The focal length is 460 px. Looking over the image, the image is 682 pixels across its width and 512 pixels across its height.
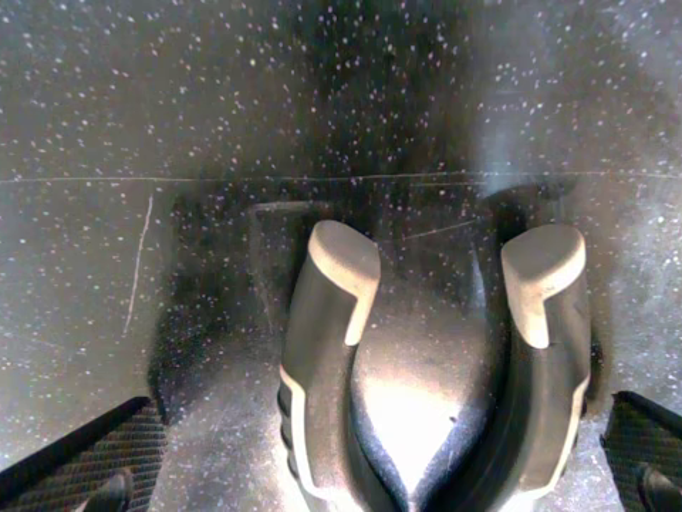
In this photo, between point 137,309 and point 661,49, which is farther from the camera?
point 137,309

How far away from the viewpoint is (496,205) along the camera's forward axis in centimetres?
8.2

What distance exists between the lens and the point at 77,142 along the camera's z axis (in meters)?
0.08

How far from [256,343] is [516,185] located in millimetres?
59

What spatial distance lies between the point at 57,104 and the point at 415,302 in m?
0.07

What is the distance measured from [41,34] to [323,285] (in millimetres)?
58

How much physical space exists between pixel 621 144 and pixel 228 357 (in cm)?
8.5

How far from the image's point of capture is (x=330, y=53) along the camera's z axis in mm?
73

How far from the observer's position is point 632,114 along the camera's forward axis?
75 mm

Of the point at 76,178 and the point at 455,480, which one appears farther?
the point at 455,480

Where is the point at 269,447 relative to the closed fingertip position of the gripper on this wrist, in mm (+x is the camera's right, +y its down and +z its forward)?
(-23, 7, 9)

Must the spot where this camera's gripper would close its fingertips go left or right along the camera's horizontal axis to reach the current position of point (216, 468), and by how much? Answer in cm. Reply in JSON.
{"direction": "left", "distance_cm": 3.6}

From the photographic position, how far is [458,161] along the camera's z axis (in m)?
0.08

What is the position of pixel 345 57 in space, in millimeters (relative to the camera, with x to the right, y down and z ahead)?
(1, -32, 74)

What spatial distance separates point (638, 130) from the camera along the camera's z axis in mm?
76

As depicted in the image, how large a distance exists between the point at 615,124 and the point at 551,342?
0.04 metres

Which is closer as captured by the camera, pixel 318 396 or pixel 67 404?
pixel 318 396

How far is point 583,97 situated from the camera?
0.07m

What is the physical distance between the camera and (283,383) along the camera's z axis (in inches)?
3.21

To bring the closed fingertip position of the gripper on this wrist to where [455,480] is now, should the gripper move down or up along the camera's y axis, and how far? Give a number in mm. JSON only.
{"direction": "down", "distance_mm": 17}

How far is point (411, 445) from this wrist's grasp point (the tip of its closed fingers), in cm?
1.5

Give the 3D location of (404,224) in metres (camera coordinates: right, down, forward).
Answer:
(0.012, -0.006, 0.084)

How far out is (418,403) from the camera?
10.0cm

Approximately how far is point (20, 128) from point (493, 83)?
79mm

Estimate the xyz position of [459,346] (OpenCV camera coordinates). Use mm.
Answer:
(25, 19, 94)
